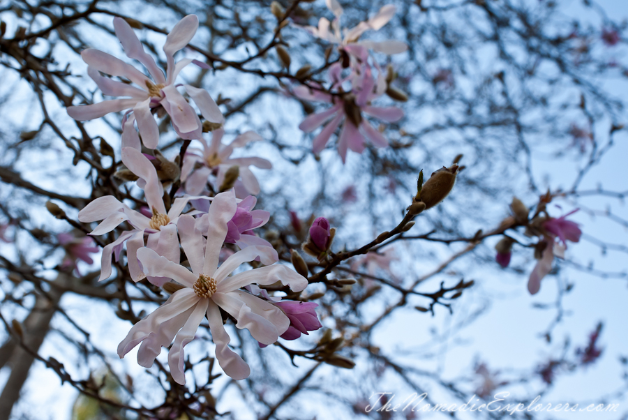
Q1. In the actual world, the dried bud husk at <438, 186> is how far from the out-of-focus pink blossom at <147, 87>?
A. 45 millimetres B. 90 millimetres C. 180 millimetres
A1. C

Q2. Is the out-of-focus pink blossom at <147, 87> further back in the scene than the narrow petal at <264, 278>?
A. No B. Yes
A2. B

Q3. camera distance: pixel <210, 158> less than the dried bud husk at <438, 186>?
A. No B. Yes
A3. A

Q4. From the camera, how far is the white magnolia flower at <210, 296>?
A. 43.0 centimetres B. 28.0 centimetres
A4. B

